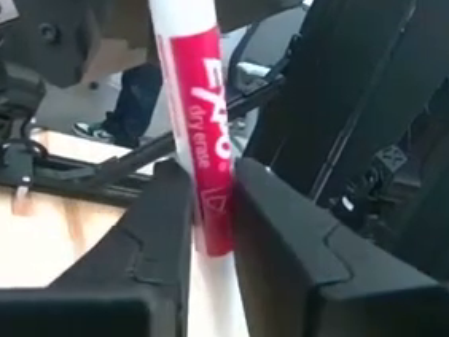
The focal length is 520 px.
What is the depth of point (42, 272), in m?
0.52
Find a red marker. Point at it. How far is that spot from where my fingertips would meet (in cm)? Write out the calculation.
Where the fingertips would meet: pixel (213, 187), depth ≈ 11.0 cm
Red marker: pixel (179, 45), depth ≈ 8.9 cm
Ahead = object depth - fingertip depth = 8.9 - 11.0 = -2.1 cm
Right of the fingertips ≈ -0.8 cm
Down from the fingertips ≈ -2.8 cm
Straight-line distance = √(ahead² + right² + down²) = √((-2.1)² + (-0.8)² + (-2.8)²) = 3.6 cm
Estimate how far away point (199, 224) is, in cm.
9.9
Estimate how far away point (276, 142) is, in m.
3.29
